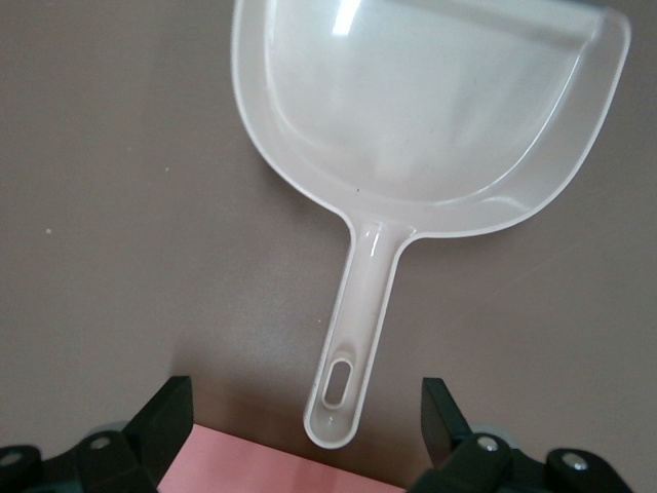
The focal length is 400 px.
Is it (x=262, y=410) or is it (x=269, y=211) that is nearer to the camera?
(x=269, y=211)

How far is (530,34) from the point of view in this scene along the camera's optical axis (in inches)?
10.11

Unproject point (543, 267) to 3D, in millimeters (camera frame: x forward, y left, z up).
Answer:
(294, -157, -12)

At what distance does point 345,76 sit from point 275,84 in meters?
0.047

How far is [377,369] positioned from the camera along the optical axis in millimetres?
314

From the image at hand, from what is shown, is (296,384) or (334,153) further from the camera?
(296,384)

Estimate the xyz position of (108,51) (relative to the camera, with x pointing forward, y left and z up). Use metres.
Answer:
(0.271, 0.154, 0.137)

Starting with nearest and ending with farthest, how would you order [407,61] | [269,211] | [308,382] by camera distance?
[407,61]
[269,211]
[308,382]

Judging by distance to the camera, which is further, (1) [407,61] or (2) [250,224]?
(2) [250,224]

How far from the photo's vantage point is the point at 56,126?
0.926 feet

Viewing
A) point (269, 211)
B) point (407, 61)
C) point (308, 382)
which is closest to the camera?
point (407, 61)

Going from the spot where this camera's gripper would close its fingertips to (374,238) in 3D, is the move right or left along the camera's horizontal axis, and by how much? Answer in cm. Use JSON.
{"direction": "right", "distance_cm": 3.7}

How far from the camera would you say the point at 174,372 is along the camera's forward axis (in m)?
0.320

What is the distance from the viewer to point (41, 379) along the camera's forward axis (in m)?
0.325

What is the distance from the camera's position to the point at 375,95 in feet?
0.879

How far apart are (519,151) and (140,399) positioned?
1.147 feet

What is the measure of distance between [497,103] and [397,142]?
0.233ft

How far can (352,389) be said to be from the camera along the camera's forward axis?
0.237 m

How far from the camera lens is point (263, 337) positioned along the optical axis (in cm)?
31.2

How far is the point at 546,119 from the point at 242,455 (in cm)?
33.4

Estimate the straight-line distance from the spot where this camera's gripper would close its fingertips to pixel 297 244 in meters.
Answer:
0.148

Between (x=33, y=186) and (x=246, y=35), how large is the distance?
0.634 feet

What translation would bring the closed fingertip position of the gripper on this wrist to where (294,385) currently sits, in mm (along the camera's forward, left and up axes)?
(155, 20, -46)

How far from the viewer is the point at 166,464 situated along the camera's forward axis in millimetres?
131

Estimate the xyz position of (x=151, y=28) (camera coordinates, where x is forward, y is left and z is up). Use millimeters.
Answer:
(267, 122, 151)

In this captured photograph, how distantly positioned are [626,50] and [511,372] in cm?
23.3

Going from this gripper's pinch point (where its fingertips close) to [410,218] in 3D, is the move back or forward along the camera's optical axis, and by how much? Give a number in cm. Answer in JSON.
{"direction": "forward", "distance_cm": 9.6}
